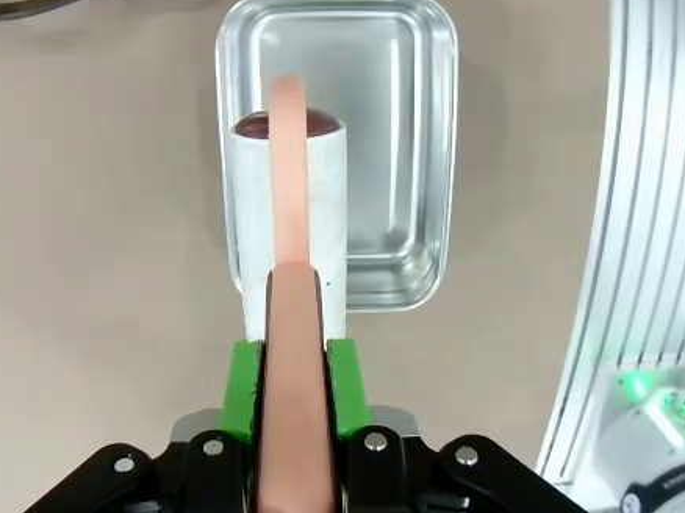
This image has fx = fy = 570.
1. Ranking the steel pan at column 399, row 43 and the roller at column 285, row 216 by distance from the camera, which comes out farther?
the steel pan
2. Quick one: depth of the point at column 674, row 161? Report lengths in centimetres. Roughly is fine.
51 centimetres
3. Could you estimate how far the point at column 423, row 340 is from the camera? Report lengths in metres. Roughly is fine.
0.42 metres
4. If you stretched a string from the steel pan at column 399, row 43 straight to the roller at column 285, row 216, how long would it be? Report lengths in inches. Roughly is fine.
8 inches
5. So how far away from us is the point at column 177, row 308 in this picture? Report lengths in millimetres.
406 millimetres
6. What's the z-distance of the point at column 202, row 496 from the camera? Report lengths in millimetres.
90 millimetres
